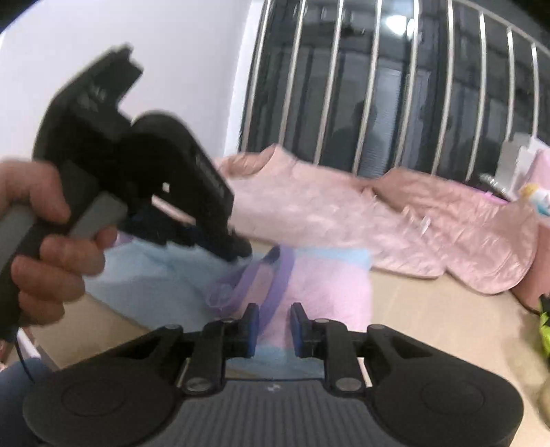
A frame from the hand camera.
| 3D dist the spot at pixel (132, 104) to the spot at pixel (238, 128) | 515 millimeters. |
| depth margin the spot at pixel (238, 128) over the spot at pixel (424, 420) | 913 millimeters. |
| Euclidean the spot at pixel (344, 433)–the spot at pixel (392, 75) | 994 millimeters. |
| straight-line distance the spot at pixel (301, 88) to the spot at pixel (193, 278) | 864 millimeters. |
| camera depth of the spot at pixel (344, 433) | 39 millimeters. |
